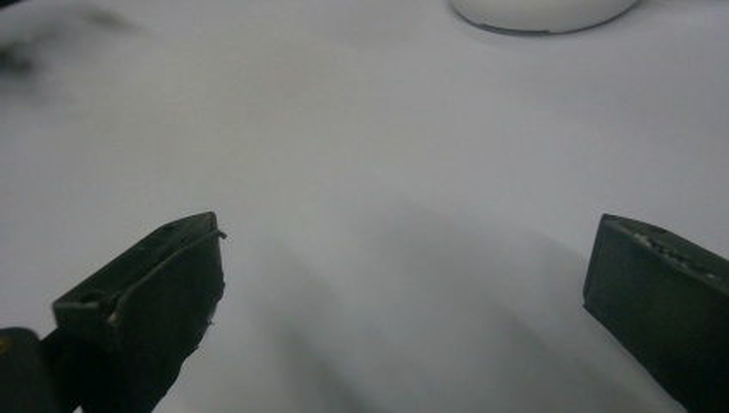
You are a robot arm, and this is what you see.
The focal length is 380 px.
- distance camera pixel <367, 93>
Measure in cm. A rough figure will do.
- 20 cm
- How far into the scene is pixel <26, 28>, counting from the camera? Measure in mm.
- 374 mm
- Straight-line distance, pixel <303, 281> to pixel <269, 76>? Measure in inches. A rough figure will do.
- 6 in
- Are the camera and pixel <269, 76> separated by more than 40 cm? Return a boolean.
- false
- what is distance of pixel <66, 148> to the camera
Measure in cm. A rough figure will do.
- 22 cm
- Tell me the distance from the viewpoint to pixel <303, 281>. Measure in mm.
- 136 mm
